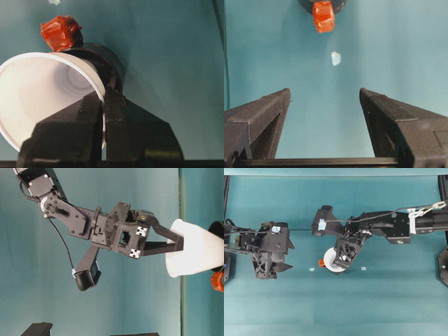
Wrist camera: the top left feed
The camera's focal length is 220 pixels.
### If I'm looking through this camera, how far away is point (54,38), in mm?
Somewhere near 173 millimetres.

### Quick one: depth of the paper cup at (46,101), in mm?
The camera is 157 millimetres from the paper cup at (46,101).

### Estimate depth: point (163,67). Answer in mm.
It's 241 millimetres away.

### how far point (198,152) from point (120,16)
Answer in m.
Approximately 0.187 metres.

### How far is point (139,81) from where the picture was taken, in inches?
9.8 inches from the camera.

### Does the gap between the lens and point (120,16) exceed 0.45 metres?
No

